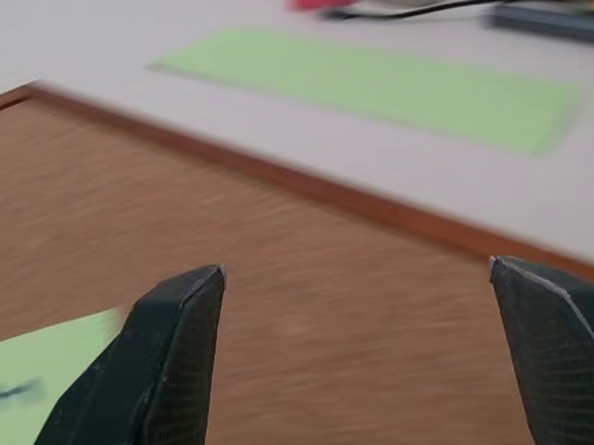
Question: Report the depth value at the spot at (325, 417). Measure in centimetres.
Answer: 15.7 centimetres

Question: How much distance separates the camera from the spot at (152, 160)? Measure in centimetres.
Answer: 28.3 centimetres

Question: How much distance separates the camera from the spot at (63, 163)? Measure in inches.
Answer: 11.3 inches

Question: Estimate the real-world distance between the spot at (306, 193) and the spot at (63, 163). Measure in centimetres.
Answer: 13.7 centimetres

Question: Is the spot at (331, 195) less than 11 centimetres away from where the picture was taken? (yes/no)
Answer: no

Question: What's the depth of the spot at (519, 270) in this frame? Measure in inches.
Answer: 3.5 inches

